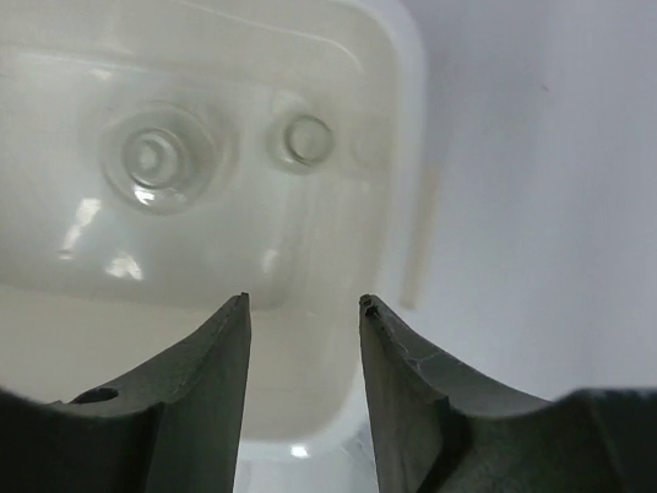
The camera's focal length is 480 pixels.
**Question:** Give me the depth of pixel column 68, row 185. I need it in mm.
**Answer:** The camera is 366 millimetres from pixel column 68, row 185.

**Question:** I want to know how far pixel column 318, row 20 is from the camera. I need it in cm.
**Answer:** Maybe 23.3 centimetres.

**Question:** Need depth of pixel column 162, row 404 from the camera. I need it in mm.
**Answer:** Approximately 66 millimetres.

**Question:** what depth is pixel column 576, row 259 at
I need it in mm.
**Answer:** Close to 439 millimetres.

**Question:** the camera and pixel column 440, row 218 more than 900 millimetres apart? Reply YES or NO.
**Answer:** NO

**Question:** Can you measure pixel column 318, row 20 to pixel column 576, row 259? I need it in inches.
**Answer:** Around 13.1 inches, point to point.

